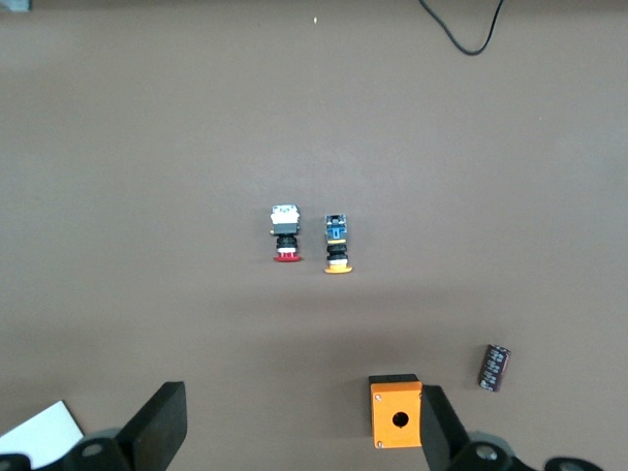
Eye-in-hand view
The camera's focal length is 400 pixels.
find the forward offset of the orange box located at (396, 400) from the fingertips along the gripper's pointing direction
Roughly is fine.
14 inches
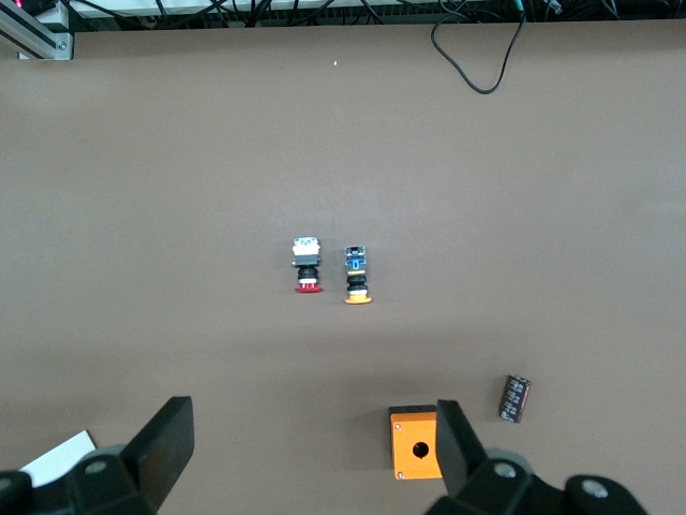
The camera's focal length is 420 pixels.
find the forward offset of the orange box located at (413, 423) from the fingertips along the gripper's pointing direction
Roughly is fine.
15 inches
